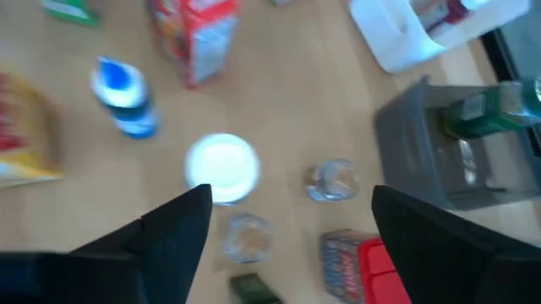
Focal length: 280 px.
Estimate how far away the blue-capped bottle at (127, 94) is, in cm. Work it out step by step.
Actual size ~ 3.1 cm
Edges: (108, 108), (146, 82)
Size in pixels = sqrt((146 - 108)**2 + (108 - 82)**2) = 46 px
Distance = focal length * actual size / size in pixels = 280 * 3.1 / 46 = 18.9 cm
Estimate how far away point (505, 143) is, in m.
0.37
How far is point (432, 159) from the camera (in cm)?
25.9
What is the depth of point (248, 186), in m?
0.18
